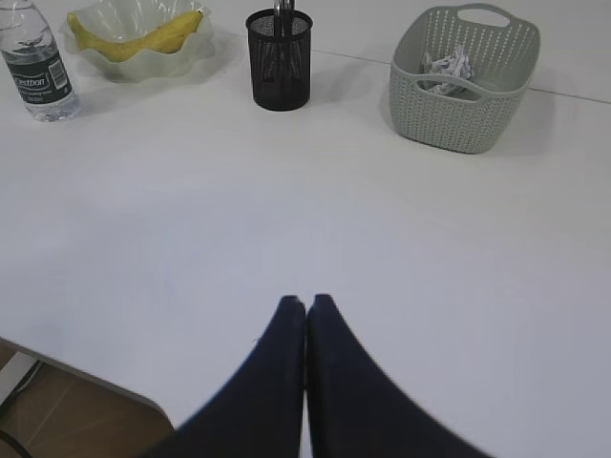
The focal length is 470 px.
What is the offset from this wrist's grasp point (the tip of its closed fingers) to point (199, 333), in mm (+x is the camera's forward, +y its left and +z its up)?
(267, 88, -76)

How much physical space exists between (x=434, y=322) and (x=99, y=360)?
27.3 cm

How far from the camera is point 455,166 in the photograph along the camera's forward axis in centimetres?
54.0

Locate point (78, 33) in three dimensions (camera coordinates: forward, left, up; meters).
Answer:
(0.655, 0.317, 0.246)

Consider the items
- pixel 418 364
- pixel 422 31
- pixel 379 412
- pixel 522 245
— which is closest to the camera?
pixel 379 412

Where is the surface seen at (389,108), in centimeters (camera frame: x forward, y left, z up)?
(57.8, -10.2, 12.7)

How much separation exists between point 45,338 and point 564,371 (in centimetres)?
41.4

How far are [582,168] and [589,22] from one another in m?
0.42

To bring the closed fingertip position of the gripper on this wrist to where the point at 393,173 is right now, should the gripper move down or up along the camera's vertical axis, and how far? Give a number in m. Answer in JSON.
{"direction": "up", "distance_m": 0.068}

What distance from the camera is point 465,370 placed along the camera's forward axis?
0.36 meters

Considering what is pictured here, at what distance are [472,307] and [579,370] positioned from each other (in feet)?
0.29

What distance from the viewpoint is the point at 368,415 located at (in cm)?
6.9

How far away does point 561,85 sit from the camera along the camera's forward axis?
2.196ft

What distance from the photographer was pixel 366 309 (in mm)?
404

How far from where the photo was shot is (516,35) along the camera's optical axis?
0.62 meters

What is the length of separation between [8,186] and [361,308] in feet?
1.33

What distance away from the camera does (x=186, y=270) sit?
43.4cm

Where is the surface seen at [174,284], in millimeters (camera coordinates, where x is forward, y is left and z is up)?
(423, 120, -66)

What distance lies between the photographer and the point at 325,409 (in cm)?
7.2

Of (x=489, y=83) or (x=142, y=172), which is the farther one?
(x=489, y=83)

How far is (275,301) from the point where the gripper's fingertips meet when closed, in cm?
29.5

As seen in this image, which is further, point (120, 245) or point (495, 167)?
point (495, 167)

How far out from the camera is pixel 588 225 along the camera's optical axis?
47.4cm

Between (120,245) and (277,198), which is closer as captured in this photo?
(120,245)

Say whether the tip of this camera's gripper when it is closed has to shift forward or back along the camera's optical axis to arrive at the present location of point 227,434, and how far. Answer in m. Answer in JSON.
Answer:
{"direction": "back", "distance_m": 0.058}

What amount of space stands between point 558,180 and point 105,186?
499mm

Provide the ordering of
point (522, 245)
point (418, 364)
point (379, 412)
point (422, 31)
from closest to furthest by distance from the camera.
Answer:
1. point (379, 412)
2. point (418, 364)
3. point (522, 245)
4. point (422, 31)
